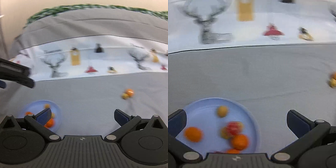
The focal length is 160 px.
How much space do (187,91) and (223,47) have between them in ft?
0.664

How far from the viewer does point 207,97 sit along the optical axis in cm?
40.0

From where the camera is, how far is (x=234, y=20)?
55.2 cm

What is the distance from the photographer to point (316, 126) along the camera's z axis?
0.092 m

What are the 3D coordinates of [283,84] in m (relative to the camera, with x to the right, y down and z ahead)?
(0.092, 0.002, 0.449)

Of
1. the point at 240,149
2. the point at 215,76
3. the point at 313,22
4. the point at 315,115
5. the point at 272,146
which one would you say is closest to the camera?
the point at 240,149

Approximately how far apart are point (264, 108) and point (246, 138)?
0.106 m

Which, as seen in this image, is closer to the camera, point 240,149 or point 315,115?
point 240,149

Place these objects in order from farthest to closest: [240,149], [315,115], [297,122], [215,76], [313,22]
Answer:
[313,22] → [215,76] → [315,115] → [240,149] → [297,122]

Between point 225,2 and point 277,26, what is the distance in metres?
0.222

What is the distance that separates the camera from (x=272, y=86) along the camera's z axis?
1.447 ft

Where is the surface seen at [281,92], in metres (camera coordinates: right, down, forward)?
(0.084, 0.025, 0.431)

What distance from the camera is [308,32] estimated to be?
0.596 m

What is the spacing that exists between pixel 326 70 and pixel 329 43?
0.162 metres

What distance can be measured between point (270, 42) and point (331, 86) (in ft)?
0.872

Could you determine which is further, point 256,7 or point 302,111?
point 256,7

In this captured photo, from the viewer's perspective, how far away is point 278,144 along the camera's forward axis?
1.128 ft

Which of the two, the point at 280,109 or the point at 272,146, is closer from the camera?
the point at 272,146

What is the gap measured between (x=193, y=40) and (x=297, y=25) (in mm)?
424

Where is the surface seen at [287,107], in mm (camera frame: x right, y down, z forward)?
(96, 64, 406)

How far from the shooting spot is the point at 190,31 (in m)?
0.532

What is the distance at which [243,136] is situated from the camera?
0.321m

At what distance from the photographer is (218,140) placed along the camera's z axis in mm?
330
